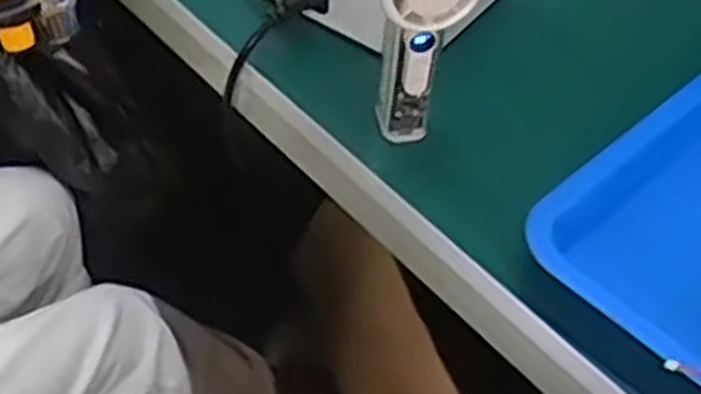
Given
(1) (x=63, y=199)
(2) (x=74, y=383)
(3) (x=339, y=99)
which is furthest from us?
(1) (x=63, y=199)

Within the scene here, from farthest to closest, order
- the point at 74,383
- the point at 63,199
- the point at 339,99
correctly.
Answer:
the point at 63,199 > the point at 74,383 > the point at 339,99

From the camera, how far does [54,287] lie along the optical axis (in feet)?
3.267

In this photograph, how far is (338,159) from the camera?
0.607m

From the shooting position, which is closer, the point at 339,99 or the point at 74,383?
the point at 339,99

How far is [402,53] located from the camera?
21.73 inches

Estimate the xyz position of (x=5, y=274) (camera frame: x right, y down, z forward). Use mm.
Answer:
(-347, 78, 889)

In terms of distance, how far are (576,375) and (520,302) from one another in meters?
0.050

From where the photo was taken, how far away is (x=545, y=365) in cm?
53.6

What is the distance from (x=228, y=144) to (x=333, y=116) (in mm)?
410

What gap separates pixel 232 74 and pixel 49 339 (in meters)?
0.315

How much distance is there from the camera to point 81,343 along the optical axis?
831 mm

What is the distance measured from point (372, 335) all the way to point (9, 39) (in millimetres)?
547

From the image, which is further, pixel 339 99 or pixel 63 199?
pixel 63 199

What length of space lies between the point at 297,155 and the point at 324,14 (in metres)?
0.106

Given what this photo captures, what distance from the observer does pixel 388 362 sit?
3.002 ft

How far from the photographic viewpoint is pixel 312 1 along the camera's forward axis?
0.658m

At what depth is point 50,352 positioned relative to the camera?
31.41 inches

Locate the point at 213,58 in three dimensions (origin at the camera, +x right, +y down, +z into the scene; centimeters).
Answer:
(-10.4, -10.5, 68.0)

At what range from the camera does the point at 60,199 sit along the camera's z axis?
0.917 meters

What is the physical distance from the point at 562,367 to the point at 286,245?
577mm

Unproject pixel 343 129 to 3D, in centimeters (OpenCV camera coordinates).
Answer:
(-0.6, -4.5, 60.0)

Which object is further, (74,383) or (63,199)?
(63,199)
